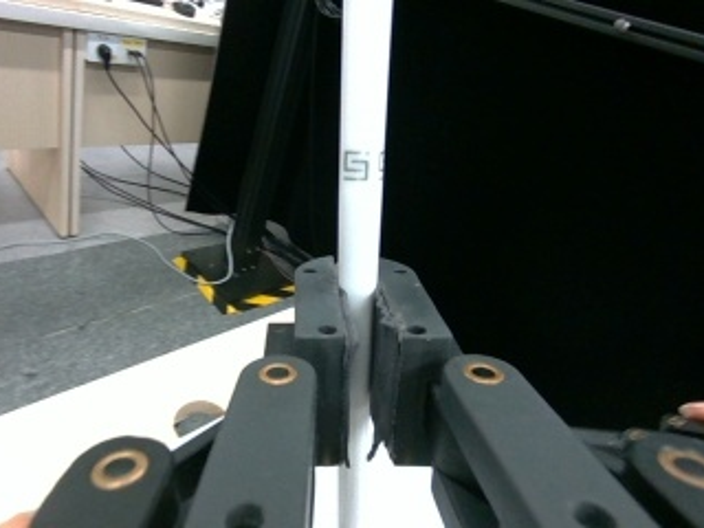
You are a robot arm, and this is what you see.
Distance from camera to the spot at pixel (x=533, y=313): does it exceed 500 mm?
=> Yes.
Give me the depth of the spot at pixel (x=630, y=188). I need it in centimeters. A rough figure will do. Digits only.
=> 94
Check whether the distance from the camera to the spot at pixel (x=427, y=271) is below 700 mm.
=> No.
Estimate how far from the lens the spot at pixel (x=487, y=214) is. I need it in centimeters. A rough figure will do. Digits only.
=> 113
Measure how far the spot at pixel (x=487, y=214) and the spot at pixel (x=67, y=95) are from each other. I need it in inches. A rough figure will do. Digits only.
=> 47
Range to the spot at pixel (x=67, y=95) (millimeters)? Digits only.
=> 1301
